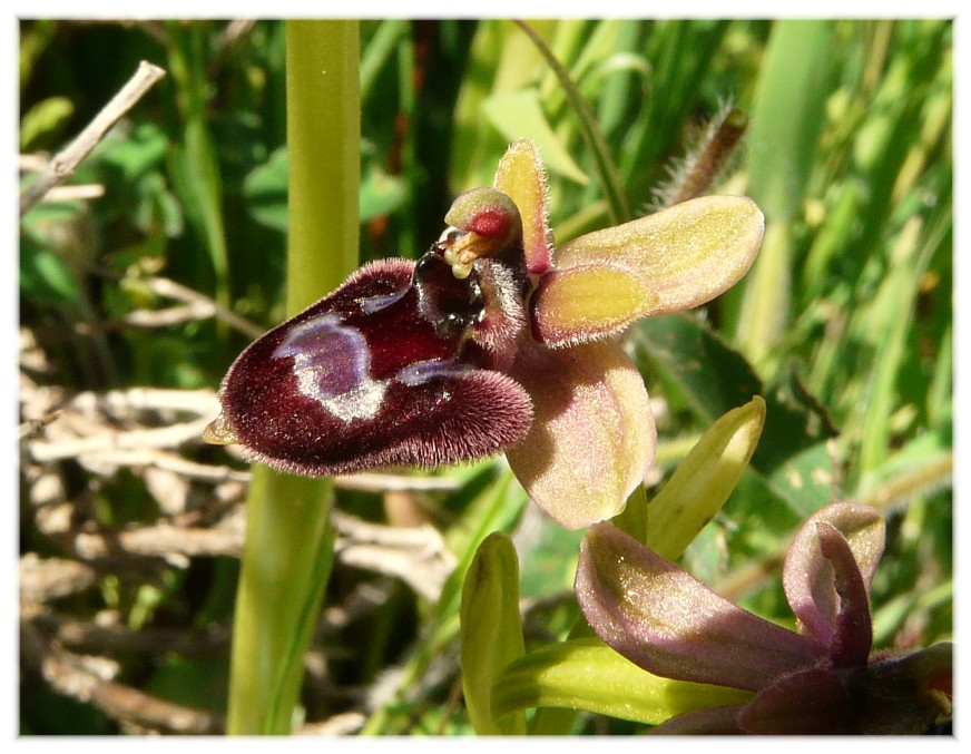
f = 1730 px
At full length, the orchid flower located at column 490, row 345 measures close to 2.9cm.
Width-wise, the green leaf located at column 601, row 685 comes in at 0.3cm.
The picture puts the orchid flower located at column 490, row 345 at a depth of 9.0cm.
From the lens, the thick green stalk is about 9.4cm away.
